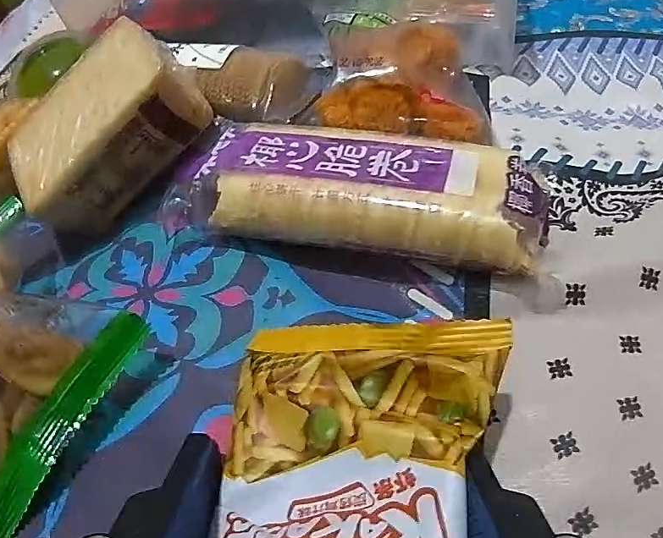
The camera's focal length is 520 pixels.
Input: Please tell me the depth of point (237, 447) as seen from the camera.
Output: About 11 centimeters
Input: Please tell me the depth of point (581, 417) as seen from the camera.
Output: About 12 centimeters
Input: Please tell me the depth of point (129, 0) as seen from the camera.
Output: About 24 centimeters
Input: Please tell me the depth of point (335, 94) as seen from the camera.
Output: About 19 centimeters
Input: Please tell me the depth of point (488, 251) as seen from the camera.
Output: About 14 centimeters
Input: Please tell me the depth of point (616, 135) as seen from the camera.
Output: About 19 centimeters
